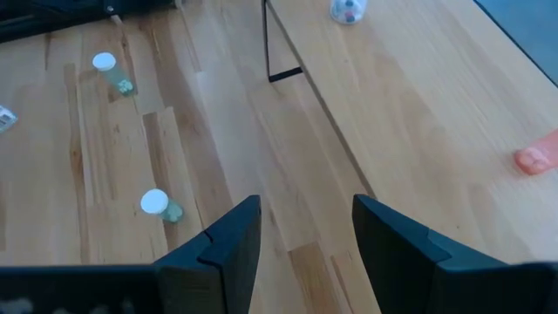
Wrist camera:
> Which vertical edge of the picture, left or right, is furthest from the white cap at (153,203)? Return JSON.
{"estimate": "right"}
> With the camera turned upside down around its lens axis, which side of the pink bottle at (535,158) would the white cap at (153,203) be on, left or right? Return JSON.
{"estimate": "right"}
